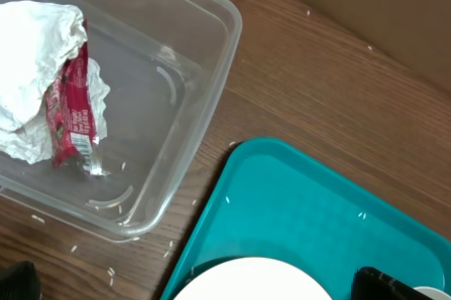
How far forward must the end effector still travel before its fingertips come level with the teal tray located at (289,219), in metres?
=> 0.198 metres
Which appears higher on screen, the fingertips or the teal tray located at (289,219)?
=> the teal tray located at (289,219)
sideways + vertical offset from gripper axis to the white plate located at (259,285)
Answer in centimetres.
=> right 5.6 centimetres and down 15.2 centimetres
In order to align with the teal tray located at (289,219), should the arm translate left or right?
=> right
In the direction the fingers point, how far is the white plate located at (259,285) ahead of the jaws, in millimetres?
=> 142 millimetres
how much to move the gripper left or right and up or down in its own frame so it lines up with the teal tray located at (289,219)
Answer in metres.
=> right 0.092 metres and down 0.122 metres
